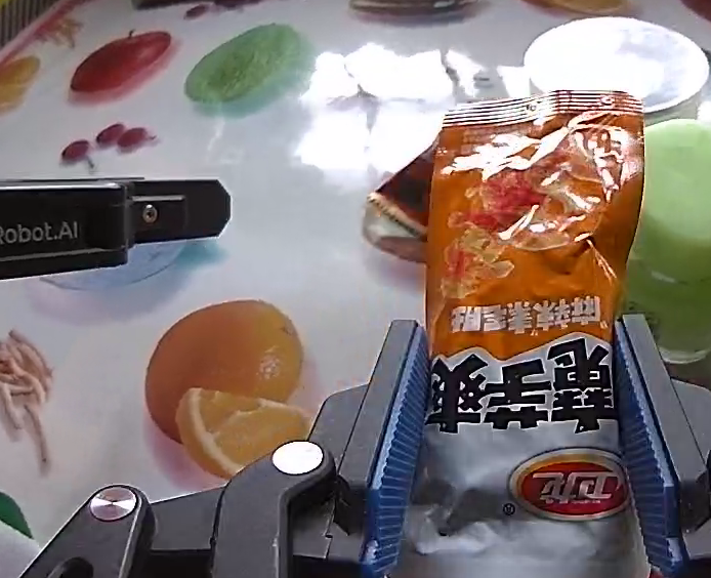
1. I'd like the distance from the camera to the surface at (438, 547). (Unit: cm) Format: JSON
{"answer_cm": 10.8}
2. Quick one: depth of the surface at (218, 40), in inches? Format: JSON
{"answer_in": 16.1}
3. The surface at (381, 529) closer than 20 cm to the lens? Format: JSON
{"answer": true}
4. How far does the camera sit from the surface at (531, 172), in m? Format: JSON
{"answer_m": 0.135}
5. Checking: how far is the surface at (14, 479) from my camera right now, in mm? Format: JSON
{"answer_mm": 222}
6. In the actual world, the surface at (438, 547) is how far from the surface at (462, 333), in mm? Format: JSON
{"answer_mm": 42}
